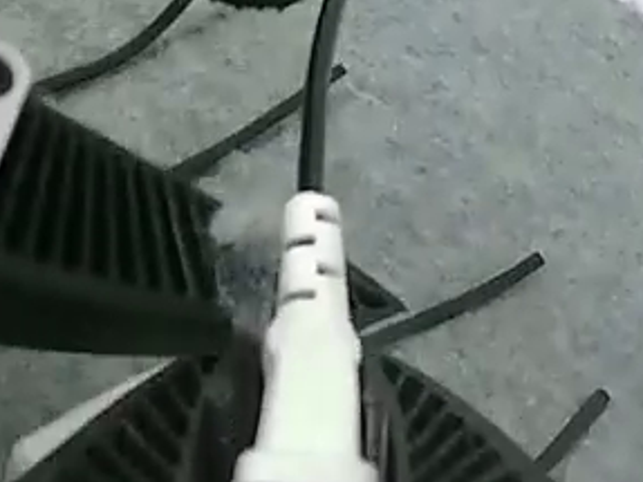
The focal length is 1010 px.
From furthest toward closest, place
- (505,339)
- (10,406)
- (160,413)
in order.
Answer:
(505,339) > (10,406) > (160,413)

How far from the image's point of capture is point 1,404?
0.849 feet

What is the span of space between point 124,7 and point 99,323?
0.880 ft

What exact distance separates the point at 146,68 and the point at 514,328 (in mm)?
154

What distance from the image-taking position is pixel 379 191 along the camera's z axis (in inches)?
13.97

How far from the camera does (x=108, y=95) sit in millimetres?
336

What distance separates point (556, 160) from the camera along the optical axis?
0.403 meters

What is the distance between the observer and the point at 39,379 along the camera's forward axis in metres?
0.267

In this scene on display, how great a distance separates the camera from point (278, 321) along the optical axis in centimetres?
12.2

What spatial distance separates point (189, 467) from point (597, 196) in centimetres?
32.3

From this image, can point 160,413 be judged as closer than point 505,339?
Yes

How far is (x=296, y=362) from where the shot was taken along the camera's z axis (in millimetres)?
116

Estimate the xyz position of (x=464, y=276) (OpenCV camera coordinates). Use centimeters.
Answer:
(4.9, 1.2, 34.4)

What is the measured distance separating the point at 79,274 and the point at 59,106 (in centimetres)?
22.4

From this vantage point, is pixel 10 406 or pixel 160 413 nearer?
pixel 160 413

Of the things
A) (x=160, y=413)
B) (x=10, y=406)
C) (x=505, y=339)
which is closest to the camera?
(x=160, y=413)

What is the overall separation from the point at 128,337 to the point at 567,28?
15.41 inches

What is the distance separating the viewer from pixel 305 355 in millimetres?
117

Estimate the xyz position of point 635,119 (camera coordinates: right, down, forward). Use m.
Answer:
(0.139, -0.054, 0.441)

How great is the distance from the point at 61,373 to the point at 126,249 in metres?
0.160

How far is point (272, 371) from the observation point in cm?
11.6

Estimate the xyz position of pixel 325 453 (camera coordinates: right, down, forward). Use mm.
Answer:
(1, 22, 108)
